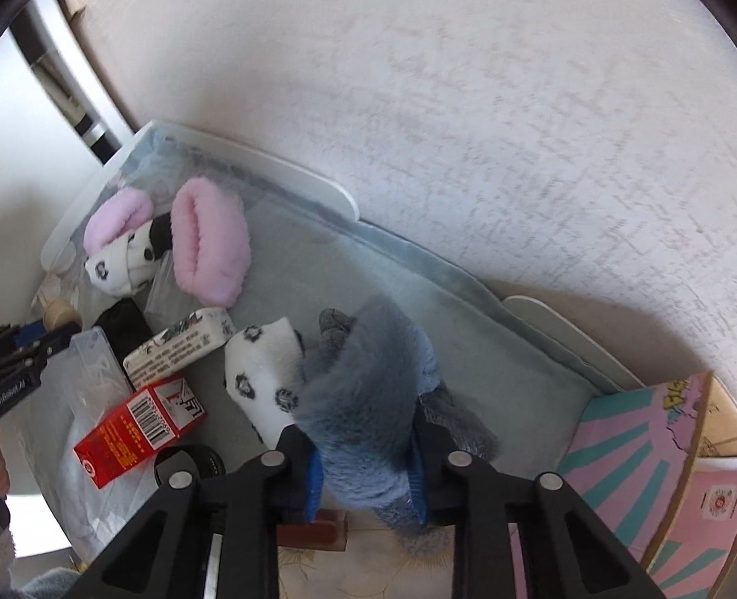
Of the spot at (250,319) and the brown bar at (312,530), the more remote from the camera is the spot at (250,319).
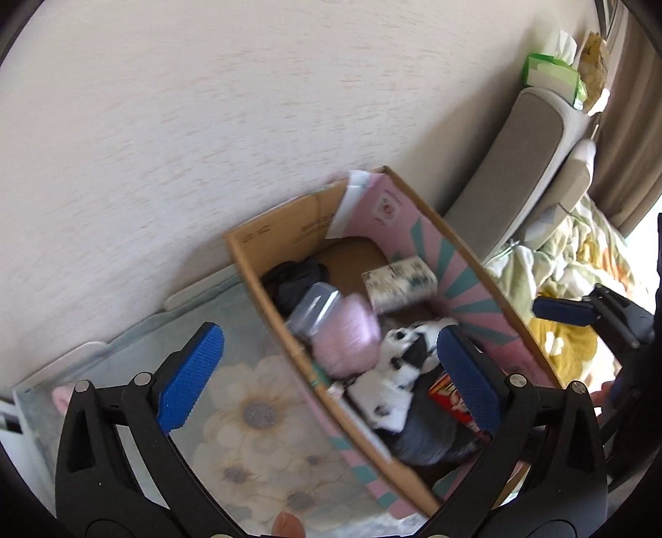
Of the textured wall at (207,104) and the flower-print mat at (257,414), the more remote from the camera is the flower-print mat.
